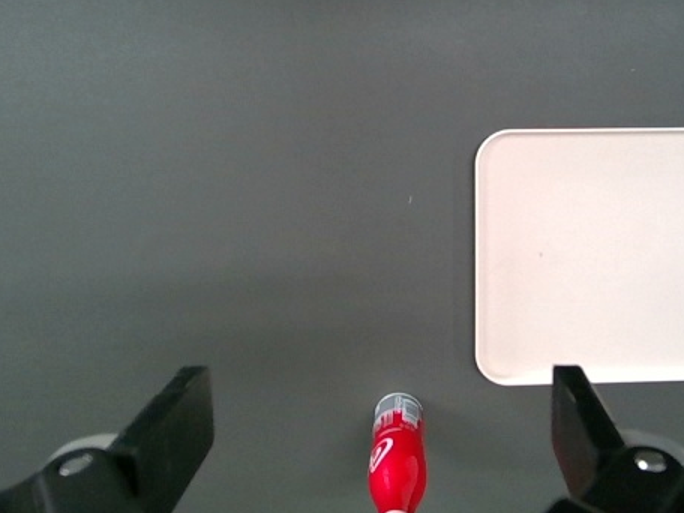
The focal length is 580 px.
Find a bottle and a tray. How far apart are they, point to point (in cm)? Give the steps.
Bottle: at (396, 462), depth ≈ 51.2 cm
Tray: at (660, 252), depth ≈ 59.9 cm
Difference across the image ≈ 32.4 cm
Depth difference = 59.9 − 51.2 = 8.7 cm
Distance = √(difference across the image² + depth difference²) = √(32.4² + 8.7²) = 33.5 cm
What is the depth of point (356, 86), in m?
0.572
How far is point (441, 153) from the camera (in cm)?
58.3
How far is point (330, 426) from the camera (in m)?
0.619
